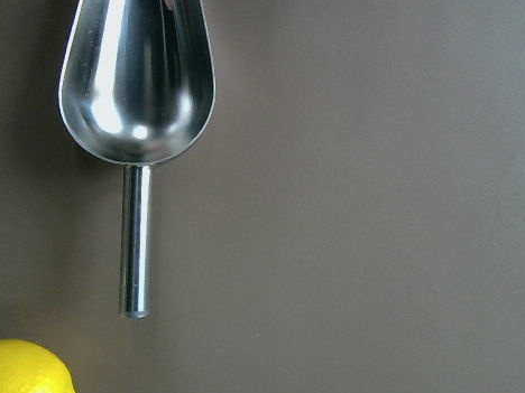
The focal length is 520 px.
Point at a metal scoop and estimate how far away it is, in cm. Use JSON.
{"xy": [137, 66], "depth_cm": 35.2}
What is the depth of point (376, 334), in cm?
39.2
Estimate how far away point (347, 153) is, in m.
0.382
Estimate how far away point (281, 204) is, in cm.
38.1
